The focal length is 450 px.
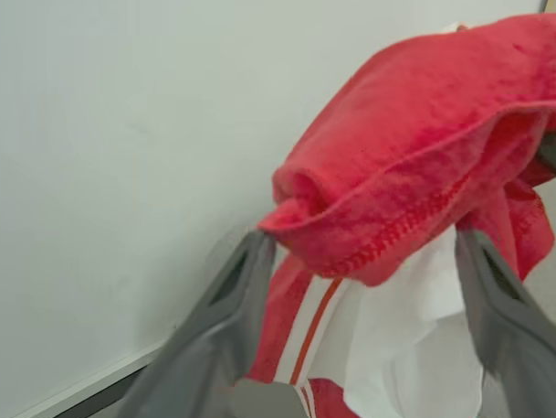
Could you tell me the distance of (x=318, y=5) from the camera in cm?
73.9

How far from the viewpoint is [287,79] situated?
0.756 metres

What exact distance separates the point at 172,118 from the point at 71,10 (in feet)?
0.573

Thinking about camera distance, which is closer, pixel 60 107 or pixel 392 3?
pixel 60 107

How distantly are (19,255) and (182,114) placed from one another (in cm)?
26.2

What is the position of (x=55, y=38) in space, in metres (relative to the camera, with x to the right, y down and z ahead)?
(-0.233, -0.180, 0.508)

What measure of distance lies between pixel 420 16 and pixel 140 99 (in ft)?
2.180

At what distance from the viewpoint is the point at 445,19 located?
1024 mm

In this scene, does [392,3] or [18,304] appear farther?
[392,3]

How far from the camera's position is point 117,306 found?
692 mm

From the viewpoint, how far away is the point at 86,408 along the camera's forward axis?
707 mm

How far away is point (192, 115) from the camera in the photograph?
65.9cm

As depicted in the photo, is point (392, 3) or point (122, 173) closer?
point (122, 173)

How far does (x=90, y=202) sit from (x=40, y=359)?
0.734ft

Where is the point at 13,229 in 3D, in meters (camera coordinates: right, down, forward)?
(-0.297, 0.023, 0.553)

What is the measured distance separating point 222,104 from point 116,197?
198 mm

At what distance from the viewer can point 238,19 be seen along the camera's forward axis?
0.649 meters

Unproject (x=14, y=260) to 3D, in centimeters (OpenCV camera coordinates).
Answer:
(-30.3, 5.9, 56.6)

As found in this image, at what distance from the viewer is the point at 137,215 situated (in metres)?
0.657

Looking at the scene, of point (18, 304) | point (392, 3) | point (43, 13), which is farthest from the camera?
point (392, 3)

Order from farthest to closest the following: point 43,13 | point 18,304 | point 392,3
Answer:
point 392,3
point 18,304
point 43,13

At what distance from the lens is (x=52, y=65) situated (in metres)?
0.516

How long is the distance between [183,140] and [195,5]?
0.594 ft
